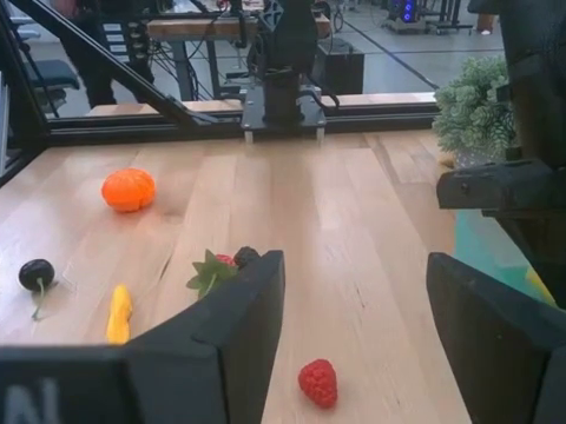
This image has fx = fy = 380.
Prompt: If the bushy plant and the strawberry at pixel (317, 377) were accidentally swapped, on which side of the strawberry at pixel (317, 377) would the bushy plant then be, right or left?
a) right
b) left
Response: b

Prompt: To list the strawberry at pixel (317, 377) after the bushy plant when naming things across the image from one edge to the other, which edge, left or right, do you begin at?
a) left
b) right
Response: b

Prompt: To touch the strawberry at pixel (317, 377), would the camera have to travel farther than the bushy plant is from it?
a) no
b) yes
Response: a

